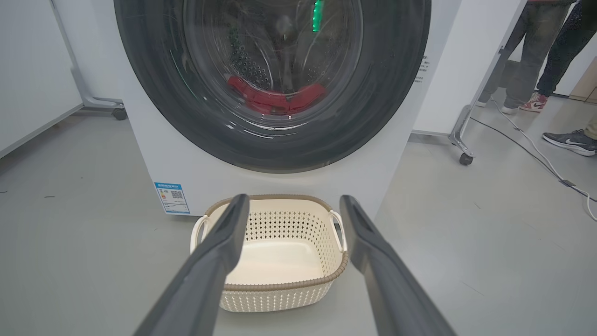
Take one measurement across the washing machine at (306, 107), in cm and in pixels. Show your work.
True span ≈ 56.6 cm
Endpoints: (126, 107), (419, 107)
Span in pixels = 419 - 126 = 293 px
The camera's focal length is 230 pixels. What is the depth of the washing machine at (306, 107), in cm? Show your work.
Distance from the camera = focal length * true span / span in pixels = 230 * 56.6 / 293 = 44.4 cm
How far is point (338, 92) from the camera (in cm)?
42.8
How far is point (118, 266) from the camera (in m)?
0.508
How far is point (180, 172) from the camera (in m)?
0.521
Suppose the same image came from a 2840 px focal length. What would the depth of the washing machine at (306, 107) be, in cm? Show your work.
Distance from the camera = focal length * true span / span in pixels = 2840 * 56.6 / 293 = 548.6 cm
